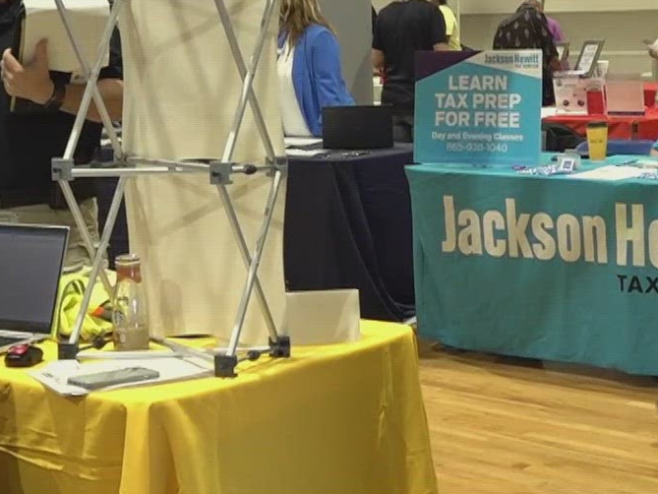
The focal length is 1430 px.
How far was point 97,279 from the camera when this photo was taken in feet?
7.57

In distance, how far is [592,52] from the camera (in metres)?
9.23

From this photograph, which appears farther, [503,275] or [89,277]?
[503,275]

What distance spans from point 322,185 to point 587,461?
1693 millimetres

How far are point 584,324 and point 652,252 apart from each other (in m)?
0.38

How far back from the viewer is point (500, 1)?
1400cm

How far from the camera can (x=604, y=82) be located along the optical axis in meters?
7.58

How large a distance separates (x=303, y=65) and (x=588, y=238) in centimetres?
135

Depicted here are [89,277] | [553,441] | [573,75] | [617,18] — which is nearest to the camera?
[89,277]

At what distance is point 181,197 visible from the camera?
2.28m

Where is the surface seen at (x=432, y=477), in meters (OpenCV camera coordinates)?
(0.17, 0.38, 2.34)

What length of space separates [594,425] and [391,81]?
2791 mm

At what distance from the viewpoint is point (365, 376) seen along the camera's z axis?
7.35 feet

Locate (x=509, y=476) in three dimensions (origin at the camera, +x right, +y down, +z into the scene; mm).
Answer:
(473, 598, 3722)

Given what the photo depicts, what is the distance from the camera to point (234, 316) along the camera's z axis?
2304mm

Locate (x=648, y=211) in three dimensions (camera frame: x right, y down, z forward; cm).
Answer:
(97, -11, 427)

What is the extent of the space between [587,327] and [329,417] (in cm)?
248

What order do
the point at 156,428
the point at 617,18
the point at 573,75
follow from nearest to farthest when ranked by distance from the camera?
the point at 156,428 → the point at 573,75 → the point at 617,18

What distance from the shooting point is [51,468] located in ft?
6.97

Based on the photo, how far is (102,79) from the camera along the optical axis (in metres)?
2.78

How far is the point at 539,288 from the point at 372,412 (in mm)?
2478

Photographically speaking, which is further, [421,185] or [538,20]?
[538,20]
